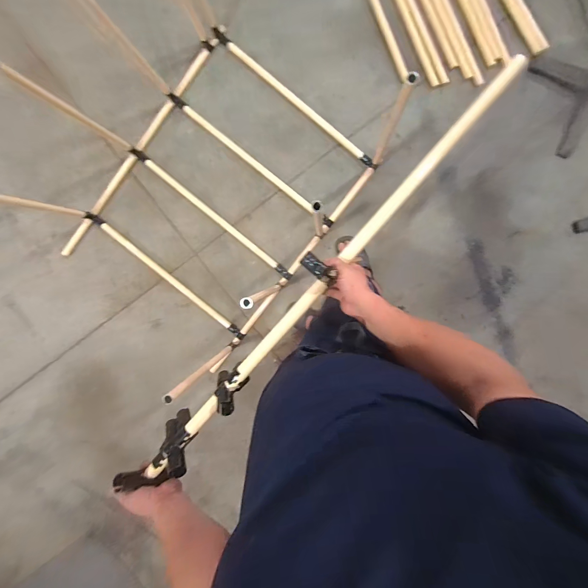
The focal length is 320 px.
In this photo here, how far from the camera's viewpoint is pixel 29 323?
1502 millimetres

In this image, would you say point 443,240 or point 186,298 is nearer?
point 443,240

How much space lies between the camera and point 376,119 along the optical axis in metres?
1.307

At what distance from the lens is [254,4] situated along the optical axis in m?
1.276

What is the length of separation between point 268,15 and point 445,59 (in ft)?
2.414

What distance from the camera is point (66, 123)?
1.520m

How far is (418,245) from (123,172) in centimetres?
129.8

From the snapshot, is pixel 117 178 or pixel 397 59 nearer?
pixel 397 59

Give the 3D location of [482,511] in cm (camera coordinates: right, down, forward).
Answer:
(11.8, 13.5, 19.0)

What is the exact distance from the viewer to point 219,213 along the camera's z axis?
1.401m

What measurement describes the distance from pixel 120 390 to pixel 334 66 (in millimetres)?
1762

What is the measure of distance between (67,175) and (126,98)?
43.3 centimetres

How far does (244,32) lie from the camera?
1331 mm

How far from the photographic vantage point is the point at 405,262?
4.501ft

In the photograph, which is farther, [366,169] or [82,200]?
[82,200]

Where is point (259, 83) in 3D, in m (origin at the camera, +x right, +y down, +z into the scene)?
(-0.137, -0.873, 1.343)

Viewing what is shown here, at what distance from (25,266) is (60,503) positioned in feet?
4.044

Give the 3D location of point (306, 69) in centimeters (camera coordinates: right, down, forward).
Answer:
(5.6, -91.7, 132.1)

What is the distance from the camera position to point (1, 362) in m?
1.636

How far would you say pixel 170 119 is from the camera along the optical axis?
52.97 inches

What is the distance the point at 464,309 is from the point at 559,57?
42.38 inches
